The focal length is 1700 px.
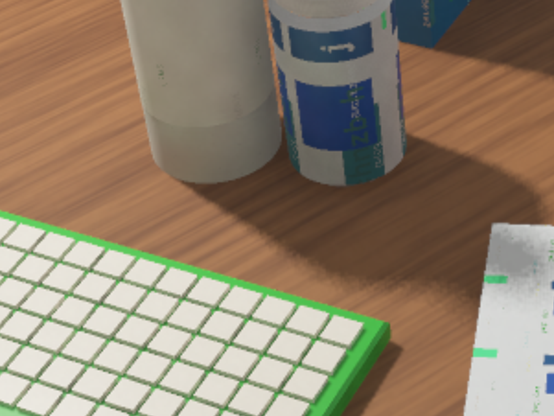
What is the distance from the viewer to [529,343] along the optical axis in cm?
79.7

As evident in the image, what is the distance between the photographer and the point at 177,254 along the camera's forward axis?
913 mm

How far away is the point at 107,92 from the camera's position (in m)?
1.03

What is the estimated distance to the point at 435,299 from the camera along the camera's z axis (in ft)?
2.83

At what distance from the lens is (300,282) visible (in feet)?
2.90

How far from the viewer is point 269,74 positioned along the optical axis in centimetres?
94.1

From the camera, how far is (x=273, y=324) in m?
0.84

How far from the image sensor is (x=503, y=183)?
0.93 metres

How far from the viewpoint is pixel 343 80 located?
885mm
